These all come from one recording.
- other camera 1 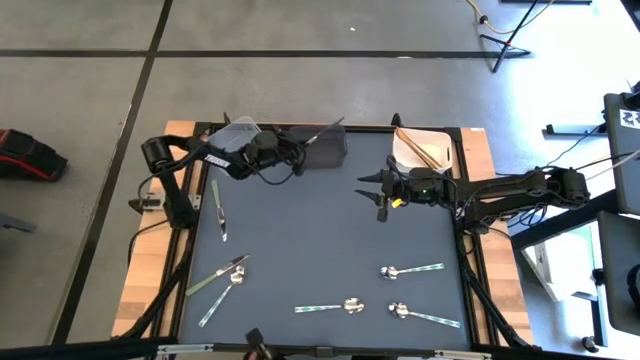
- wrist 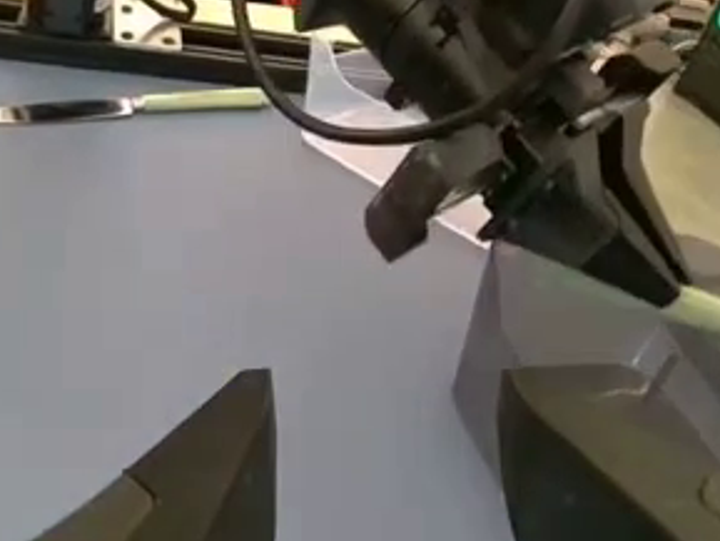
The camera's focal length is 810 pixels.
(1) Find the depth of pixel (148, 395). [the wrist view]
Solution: The photo places pixel (148, 395) at a depth of 13.5 in.
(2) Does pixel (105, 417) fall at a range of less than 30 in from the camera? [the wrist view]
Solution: Yes
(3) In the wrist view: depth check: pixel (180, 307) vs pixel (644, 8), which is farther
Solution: Out of pixel (180, 307) and pixel (644, 8), the one further from the camera is pixel (180, 307).
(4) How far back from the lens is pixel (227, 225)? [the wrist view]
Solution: Pixel (227, 225) lies at roughly 18.1 in from the camera.
